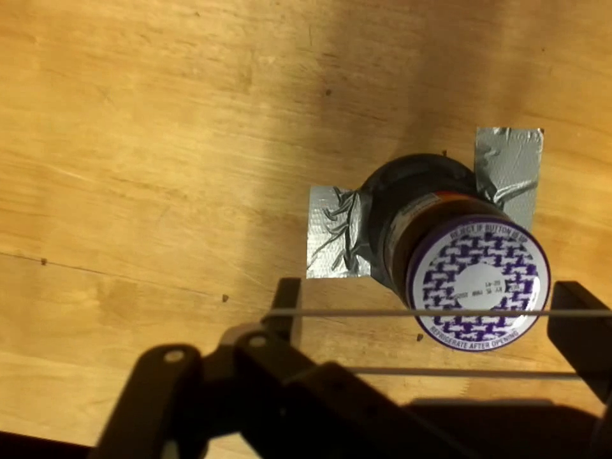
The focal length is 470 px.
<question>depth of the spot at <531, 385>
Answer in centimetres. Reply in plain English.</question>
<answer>From the lens, the spot at <531, 385> is about 36.7 cm away.</answer>
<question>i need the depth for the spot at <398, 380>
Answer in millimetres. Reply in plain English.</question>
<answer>The spot at <398, 380> is at a depth of 368 mm.</answer>
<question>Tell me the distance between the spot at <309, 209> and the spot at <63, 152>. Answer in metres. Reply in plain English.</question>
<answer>The distance separating the spot at <309, 209> and the spot at <63, 152> is roughly 0.174 m.</answer>
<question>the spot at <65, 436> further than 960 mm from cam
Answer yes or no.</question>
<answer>no</answer>
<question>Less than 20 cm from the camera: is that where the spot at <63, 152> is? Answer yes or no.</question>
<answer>no</answer>
